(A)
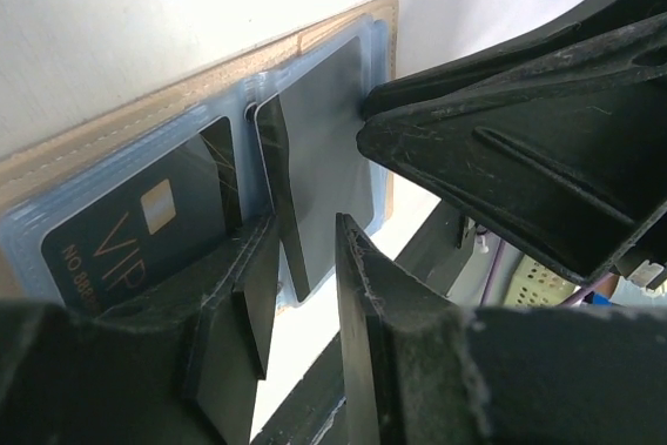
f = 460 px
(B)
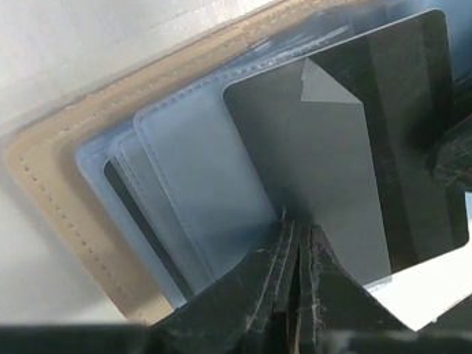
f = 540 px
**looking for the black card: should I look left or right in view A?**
left

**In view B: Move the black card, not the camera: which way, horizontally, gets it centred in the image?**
left

